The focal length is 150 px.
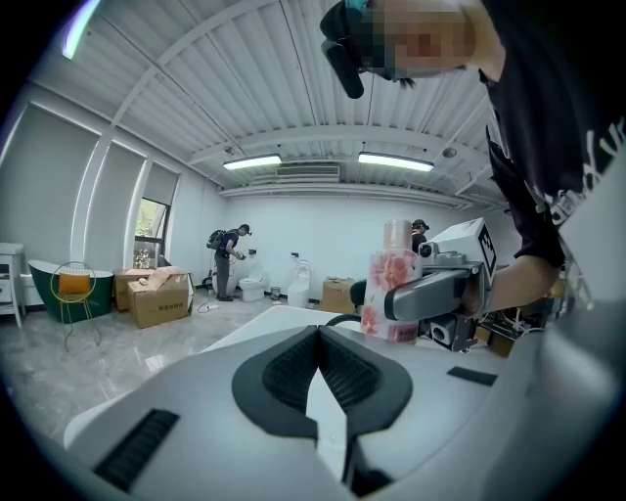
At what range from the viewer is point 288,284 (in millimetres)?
3787

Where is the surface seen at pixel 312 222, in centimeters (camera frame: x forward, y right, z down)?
(373.5, -6.5, -73.0)

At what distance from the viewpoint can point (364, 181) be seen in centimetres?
348.0

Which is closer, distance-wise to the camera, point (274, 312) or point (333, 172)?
point (274, 312)

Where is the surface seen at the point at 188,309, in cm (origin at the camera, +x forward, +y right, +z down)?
(184.1, -202.4, 93.9)

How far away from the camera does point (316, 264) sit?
3686 millimetres

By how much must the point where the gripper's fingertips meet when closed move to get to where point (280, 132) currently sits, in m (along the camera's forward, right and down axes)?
(1.932, -0.588, -2.031)

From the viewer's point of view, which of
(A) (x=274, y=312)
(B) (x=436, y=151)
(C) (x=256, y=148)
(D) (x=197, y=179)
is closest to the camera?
(A) (x=274, y=312)

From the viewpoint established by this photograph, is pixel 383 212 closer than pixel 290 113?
No

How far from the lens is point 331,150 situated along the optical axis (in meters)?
2.53

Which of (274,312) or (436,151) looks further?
(436,151)

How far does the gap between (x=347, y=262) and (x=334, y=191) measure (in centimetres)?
174.4

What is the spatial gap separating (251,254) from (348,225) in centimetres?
274.2

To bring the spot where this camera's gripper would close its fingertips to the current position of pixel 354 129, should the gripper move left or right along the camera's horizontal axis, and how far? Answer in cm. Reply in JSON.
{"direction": "right", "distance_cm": 59.5}

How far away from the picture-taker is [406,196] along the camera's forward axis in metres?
3.02

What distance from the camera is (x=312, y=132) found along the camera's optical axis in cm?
194.8

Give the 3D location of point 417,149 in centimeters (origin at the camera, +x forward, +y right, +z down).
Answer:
(200.3, 181.0, -181.0)

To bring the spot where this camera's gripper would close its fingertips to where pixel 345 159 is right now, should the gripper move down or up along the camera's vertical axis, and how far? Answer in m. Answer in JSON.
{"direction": "up", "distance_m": 1.750}

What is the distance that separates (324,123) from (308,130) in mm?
270

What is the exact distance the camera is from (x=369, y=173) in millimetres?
3120

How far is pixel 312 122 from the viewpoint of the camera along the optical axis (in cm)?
188.9

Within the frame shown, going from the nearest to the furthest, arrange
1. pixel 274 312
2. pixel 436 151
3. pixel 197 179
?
pixel 274 312, pixel 436 151, pixel 197 179

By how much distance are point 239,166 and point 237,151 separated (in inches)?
12.71

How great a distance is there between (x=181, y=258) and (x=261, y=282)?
2.09m

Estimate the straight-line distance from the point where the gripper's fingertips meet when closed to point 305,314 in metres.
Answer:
1.35

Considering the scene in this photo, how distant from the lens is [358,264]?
351.6 cm

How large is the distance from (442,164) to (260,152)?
372.8cm
